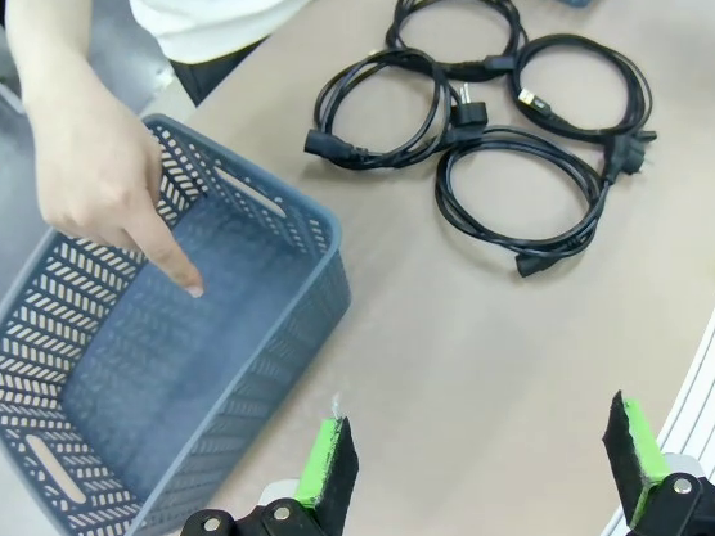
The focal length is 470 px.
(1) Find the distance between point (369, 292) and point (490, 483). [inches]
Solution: 7.6 in
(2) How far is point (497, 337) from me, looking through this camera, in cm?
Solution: 38.0 cm
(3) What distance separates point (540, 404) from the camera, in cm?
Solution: 35.4 cm
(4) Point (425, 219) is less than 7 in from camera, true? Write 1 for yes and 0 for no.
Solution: 0
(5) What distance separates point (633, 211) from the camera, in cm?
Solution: 40.5 cm
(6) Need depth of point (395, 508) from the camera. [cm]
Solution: 33.9 cm
